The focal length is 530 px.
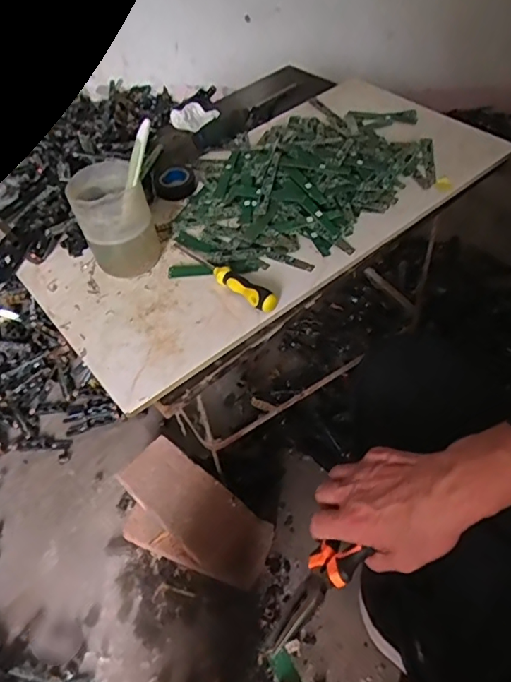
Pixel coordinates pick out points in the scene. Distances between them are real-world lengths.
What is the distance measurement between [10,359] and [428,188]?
32.47 inches

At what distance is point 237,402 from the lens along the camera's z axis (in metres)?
0.973

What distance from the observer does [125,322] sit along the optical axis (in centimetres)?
54.3

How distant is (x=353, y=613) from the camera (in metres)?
0.742

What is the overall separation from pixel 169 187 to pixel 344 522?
0.454 meters

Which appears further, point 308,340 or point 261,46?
point 261,46

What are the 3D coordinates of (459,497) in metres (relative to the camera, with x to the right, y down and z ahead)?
(0.140, 0.107, 0.361)

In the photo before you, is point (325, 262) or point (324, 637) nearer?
point (325, 262)

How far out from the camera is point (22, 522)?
2.813 ft

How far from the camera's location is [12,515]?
0.864m

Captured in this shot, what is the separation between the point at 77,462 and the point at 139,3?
1.109 metres

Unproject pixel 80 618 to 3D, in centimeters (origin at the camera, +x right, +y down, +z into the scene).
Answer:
(-25.3, 40.2, 76.2)

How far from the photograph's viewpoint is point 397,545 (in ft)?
1.264

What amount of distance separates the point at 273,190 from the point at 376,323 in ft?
1.558

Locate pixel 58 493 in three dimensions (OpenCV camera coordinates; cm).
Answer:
(-33.2, 25.7, 88.5)

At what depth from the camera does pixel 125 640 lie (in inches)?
29.33

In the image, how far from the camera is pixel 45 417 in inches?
38.21

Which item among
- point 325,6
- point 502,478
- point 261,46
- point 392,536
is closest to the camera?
point 502,478

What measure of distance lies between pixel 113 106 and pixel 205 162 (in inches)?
35.96

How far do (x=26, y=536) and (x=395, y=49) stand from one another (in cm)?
124.5

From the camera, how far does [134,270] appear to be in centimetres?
57.3

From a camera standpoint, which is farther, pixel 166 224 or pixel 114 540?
pixel 114 540

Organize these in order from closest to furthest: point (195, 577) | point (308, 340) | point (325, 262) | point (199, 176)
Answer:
point (325, 262), point (199, 176), point (195, 577), point (308, 340)
